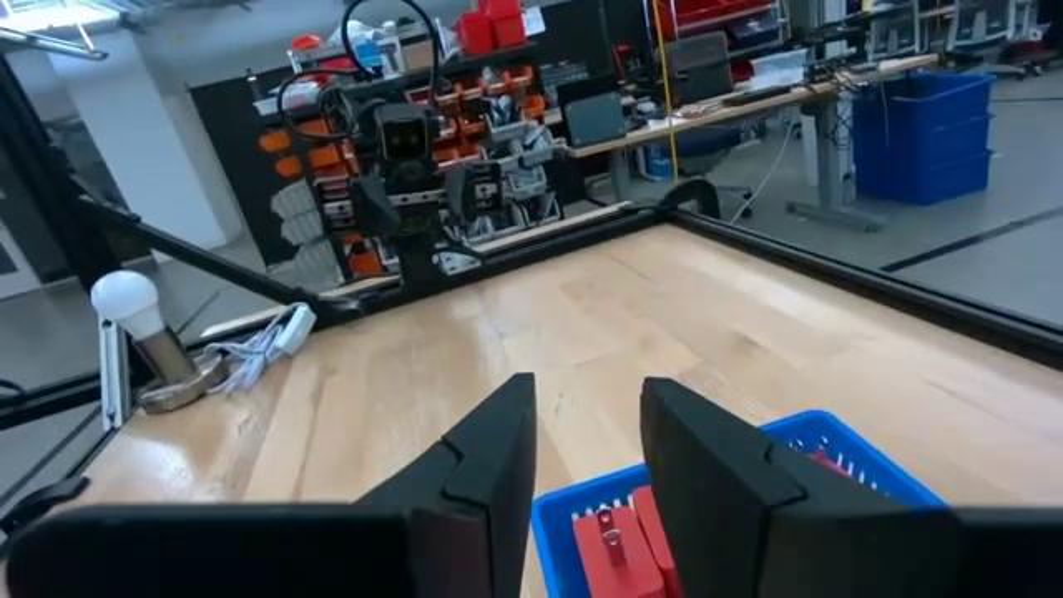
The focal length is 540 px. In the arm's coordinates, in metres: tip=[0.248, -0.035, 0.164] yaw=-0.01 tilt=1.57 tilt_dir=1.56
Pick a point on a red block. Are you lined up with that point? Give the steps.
Red block: pixel (622, 572)
Where the gripper would land, going straight down: below the image
Error right in the image ≈ -0.005 m
Error up in the image ≈ 0.060 m
Image right, in the arm's axes = (cos(yaw), sin(yaw)) = (cos(-0.01), sin(-0.01)) = (1.000, -0.010)
Image up, in the arm's axes = (-sin(yaw), cos(yaw)) = (0.010, 1.000)
Move = error right × image right + error up × image up = -0.005 × (1.000, -0.010) + 0.060 × (0.010, 1.000) = (-0.004, 0.060) m
Target = tip + move = (0.248, -0.035) + (-0.004, 0.060) = (0.244, 0.025) m
Distance to move = √((-0.004)² + 0.060²) = 0.060 m
Lined up (within 0.02 m)? 0.060 ≥ 0.02, so no
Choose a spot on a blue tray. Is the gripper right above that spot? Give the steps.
Blue tray: pixel (809, 431)
Where the gripper would land, going straight down: below the image
Error right in the image ≈ 0.096 m
Error up in the image ≈ 0.121 m
Image right, in the arm's axes = (cos(yaw), sin(yaw)) = (cos(-0.01), sin(-0.01)) = (1.000, -0.010)
Image up, in the arm's axes = (-sin(yaw), cos(yaw)) = (0.010, 1.000)
Move = error right × image right + error up × image up = 0.096 × (1.000, -0.010) + 0.121 × (0.010, 1.000) = (0.097, 0.120) m
Target = tip + move = (0.248, -0.035) + (0.097, 0.120) = (0.345, 0.085) m
Distance to move = √(0.097² + 0.120²) = 0.154 m
Lined up (within 0.02 m)? 0.154 ≥ 0.02, so no
